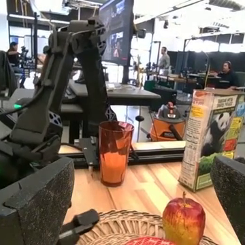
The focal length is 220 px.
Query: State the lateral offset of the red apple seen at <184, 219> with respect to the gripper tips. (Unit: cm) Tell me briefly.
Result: Just about 8.7 centimeters right.
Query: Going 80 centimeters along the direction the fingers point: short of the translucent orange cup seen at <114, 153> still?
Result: No.
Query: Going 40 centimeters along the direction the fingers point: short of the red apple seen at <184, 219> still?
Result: No.
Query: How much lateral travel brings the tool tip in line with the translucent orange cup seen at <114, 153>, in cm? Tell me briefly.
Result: That's 3.8 centimeters left.
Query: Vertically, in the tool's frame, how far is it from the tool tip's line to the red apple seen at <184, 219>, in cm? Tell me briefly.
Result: Move 21.8 centimeters down.
